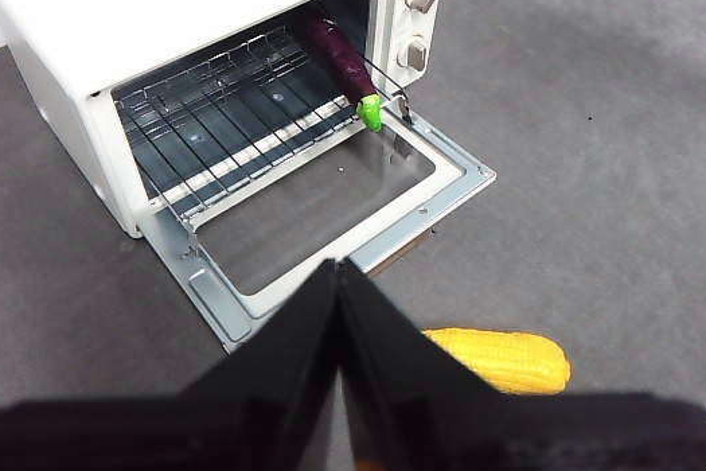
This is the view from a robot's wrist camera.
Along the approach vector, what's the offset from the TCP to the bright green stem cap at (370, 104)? ~16.8 inches
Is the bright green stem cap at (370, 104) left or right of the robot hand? right
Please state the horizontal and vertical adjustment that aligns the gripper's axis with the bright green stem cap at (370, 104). right by 1.1 inches; down by 3.1 inches
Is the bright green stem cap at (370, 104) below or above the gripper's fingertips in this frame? above
